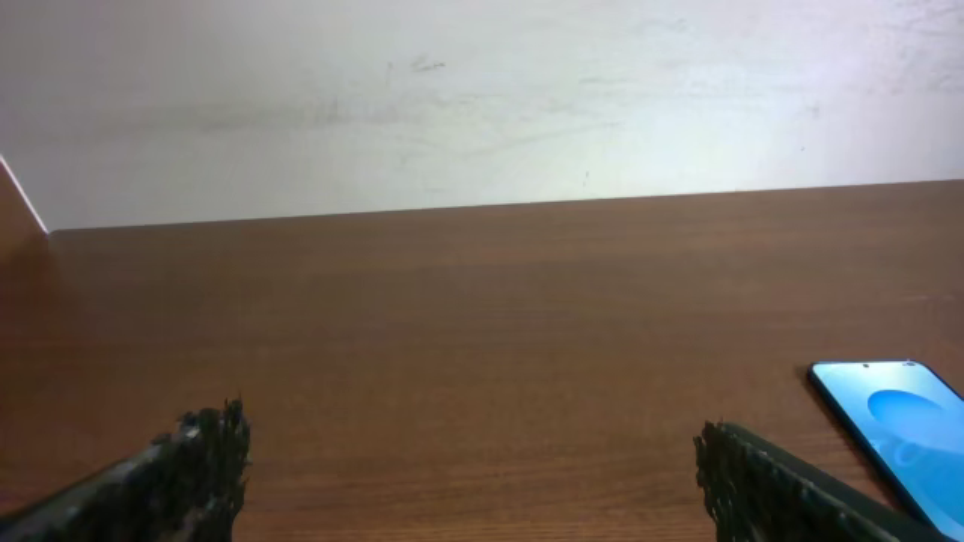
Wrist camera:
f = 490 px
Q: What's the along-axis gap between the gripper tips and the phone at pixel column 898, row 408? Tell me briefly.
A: Roughly 163 millimeters.
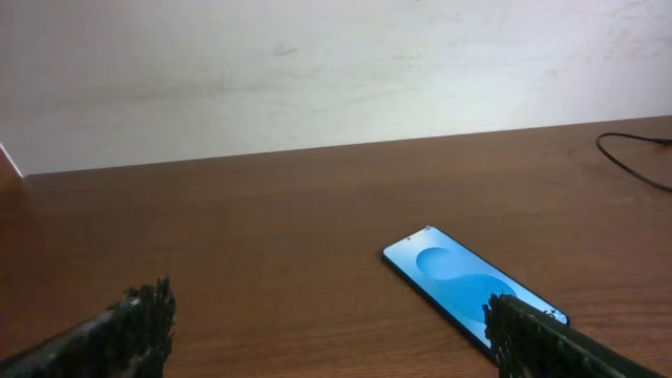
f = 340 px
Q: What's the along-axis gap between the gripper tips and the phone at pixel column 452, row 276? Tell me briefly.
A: Roughly 180 millimeters.
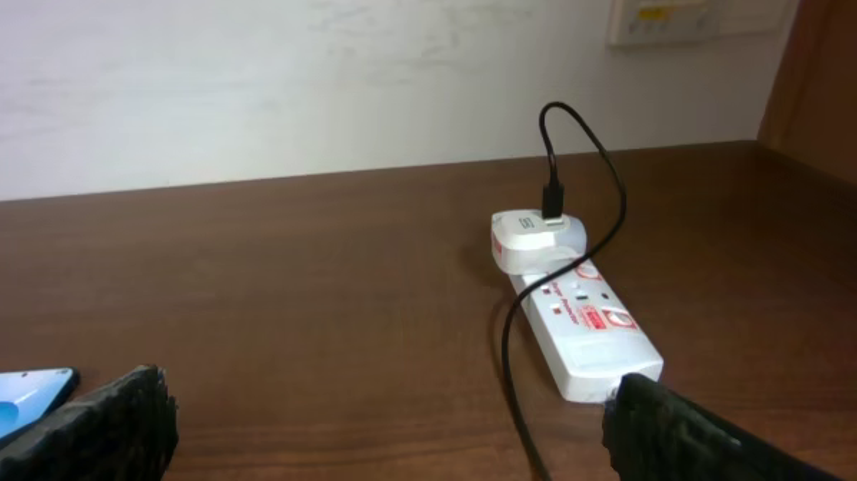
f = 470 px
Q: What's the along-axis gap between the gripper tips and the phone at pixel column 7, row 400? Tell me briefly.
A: Roughly 154 millimeters.
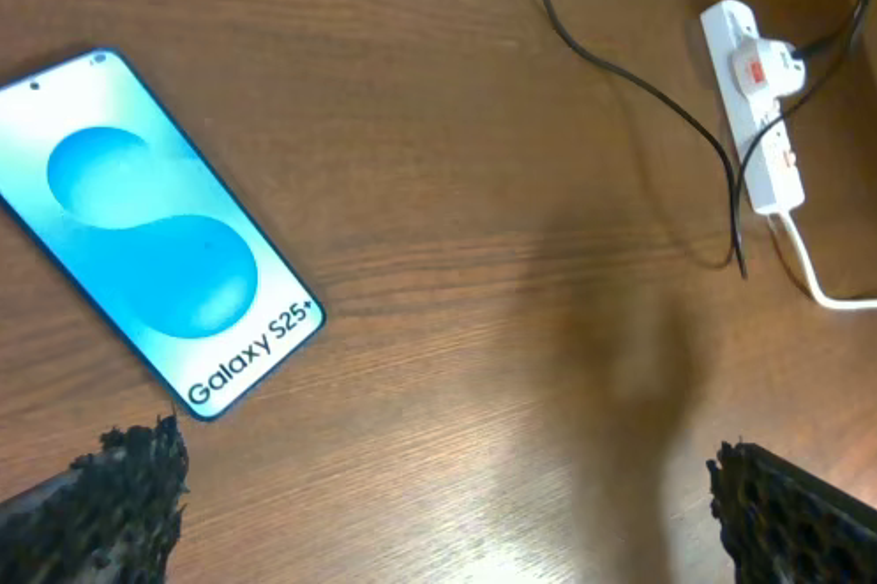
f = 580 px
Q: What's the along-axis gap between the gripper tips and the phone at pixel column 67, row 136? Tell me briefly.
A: Roughly 166 millimeters.
